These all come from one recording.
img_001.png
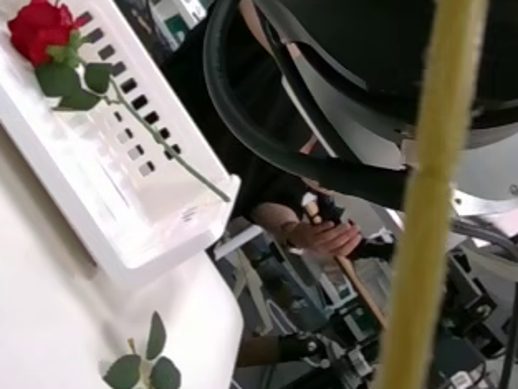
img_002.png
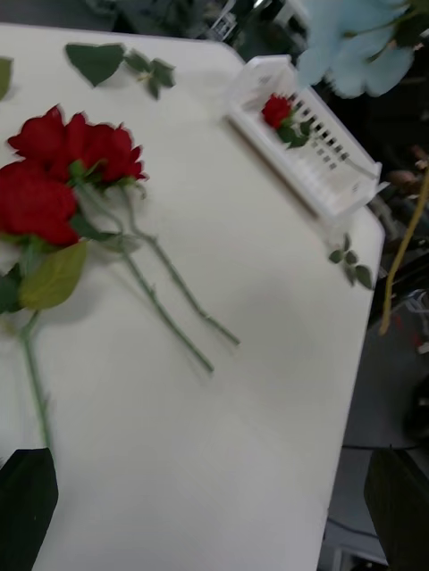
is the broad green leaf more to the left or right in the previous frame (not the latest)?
left
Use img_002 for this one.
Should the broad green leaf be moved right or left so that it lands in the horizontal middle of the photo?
right
